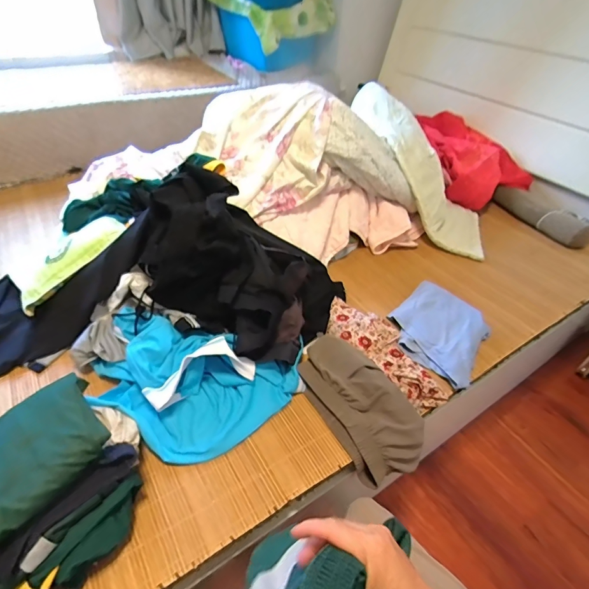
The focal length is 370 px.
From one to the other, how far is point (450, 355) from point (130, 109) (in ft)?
4.676

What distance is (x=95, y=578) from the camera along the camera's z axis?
1.773 ft

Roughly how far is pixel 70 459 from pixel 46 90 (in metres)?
1.481

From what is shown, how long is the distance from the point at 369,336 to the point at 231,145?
631 millimetres

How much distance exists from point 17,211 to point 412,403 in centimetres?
136.5

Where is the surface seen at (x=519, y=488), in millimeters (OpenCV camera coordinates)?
(678, 582, 1106)

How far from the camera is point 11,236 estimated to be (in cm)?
113.4

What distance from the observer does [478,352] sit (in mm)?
925

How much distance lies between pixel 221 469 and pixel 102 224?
24.01 inches

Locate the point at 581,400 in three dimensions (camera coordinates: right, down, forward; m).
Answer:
(1.065, 0.393, 1.365)

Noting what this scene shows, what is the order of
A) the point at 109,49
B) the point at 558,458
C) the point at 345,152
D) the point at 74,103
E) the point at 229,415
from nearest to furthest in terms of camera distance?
the point at 229,415 → the point at 345,152 → the point at 558,458 → the point at 74,103 → the point at 109,49

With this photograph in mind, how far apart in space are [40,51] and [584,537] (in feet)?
8.837

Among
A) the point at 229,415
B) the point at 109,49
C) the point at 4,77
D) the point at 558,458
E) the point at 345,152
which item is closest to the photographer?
the point at 229,415

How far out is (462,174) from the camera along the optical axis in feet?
4.287

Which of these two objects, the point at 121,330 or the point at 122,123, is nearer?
the point at 121,330

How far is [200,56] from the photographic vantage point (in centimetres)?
187.3

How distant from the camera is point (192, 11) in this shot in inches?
69.64

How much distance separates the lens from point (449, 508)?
105.9 centimetres

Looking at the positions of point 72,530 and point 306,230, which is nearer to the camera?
point 72,530

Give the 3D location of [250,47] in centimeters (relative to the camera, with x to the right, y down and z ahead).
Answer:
(-19.9, -112.9, 168.0)

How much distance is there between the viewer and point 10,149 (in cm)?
127.3

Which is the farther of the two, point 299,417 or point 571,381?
point 571,381

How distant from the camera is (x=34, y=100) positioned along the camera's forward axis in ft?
4.276
